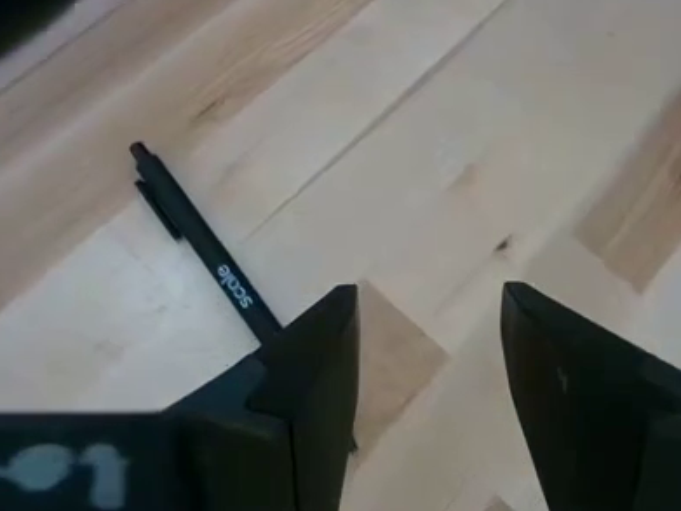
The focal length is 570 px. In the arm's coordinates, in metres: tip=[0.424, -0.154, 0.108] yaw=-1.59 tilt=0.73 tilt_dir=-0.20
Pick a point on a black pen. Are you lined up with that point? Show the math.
Black pen: pixel (159, 187)
Spot straight below the gripper: (366, 369)
Offset right in the picture ≈ -0.083 m
Offset up in the picture ≈ 0.067 m
Picture right, in the arm's axes = (cos(yaw), sin(yaw)) = (cos(-1.59), sin(-1.59)) = (-0.019, -1.000)
Picture up, in the arm's axes = (-sin(yaw), cos(yaw)) = (1.000, -0.019)
Move = offset right * picture right + offset up * picture up = -0.083 * (-0.019, -1.000) + 0.067 * (1.000, -0.019) = (0.069, 0.082) m
New position = tip + move = (0.424, -0.154) + (0.069, 0.082) = (0.493, -0.072) m
Distance to move = sqrt(0.069^2 + 0.082^2) = 0.107 m
Lined up (within 0.02 m)? 0.107 >= 0.02, so no
